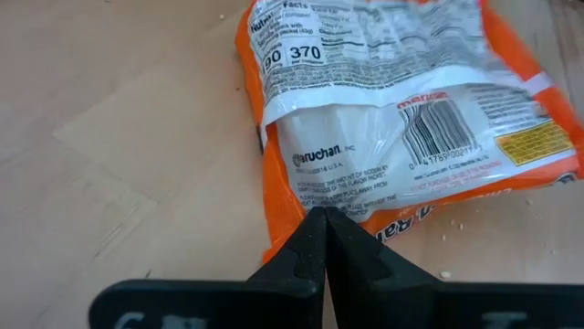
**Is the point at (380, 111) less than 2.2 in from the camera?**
no

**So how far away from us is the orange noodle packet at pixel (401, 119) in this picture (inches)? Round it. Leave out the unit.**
4

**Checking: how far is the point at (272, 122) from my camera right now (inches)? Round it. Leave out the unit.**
4

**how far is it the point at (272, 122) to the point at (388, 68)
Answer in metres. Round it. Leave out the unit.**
0.05

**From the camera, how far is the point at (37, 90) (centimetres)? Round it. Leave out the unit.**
11

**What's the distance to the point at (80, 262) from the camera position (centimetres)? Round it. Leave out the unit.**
9

